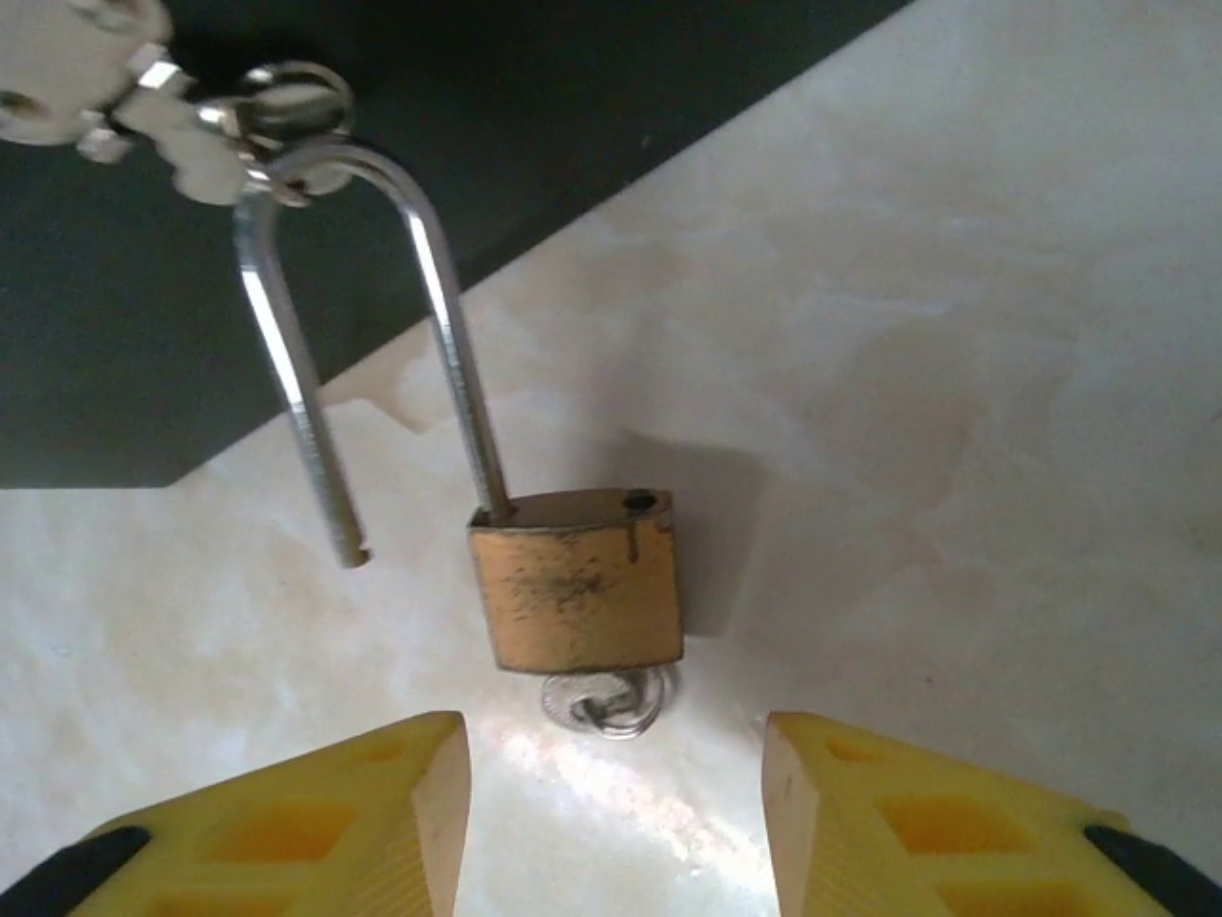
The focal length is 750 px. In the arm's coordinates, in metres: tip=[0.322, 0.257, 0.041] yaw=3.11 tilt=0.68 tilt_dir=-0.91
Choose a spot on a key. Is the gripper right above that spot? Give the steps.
Key: at (608, 705)
Going straight down, the gripper lands at: (702, 696)
Error right in the image ≈ -0.018 m
Error up in the image ≈ -0.004 m
Image right, in the arm's axes = (cos(yaw), sin(yaw)) = (cos(3.11), sin(3.11)) = (-1.000, 0.032)
Image up, in the arm's axes = (-sin(yaw), cos(yaw)) = (-0.032, -1.000)
Move = error right × image right + error up × image up = -0.018 × (-1.000, 0.032) + (-0.004) × (-0.032, -1.000) = (0.018, 0.003) m
Target = tip + move = (0.322, 0.257) + (0.018, 0.003) = (0.340, 0.260) m
Distance to move = √(0.018² + 0.003²) = 0.018 m
Lined up (within 0.02 m)? 0.018 < 0.02, so yes
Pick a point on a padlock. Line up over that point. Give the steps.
Padlock: at (575, 598)
Going straight down, the gripper lands at: (702, 696)
Error right in the image ≈ -0.012 m
Error up in the image ≈ 0.018 m
Image right, in the arm's axes = (cos(yaw), sin(yaw)) = (cos(3.11), sin(3.11)) = (-1.000, 0.032)
Image up, in the arm's axes = (-sin(yaw), cos(yaw)) = (-0.032, -1.000)
Move = error right × image right + error up × image up = -0.012 × (-1.000, 0.032) + 0.018 × (-0.032, -1.000) = (0.011, -0.018) m
Target = tip + move = (0.322, 0.257) + (0.011, -0.018) = (0.333, 0.239) m
Distance to move = √(0.011² + (-0.018)²) = 0.021 m
Already lined up (within 0.02 m)? 0.021 ≥ 0.02, so no
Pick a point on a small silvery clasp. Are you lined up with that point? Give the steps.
Small silvery clasp: at (193, 125)
Going straight down, the gripper lands at: (702, 696)
Error right in the image ≈ -0.029 m
Error up in the image ≈ 0.070 m
Image right, in the arm's axes = (cos(yaw), sin(yaw)) = (cos(3.11), sin(3.11)) = (-1.000, 0.032)
Image up, in the arm's axes = (-sin(yaw), cos(yaw)) = (-0.032, -1.000)
Move = error right × image right + error up × image up = -0.029 × (-1.000, 0.032) + 0.070 × (-0.032, -1.000) = (0.027, -0.071) m
Target = tip + move = (0.322, 0.257) + (0.027, -0.071) = (0.349, 0.186) m
Distance to move = √(0.027² + (-0.071)²) = 0.076 m
Lined up (within 0.02 m)? 0.076 ≥ 0.02, so no
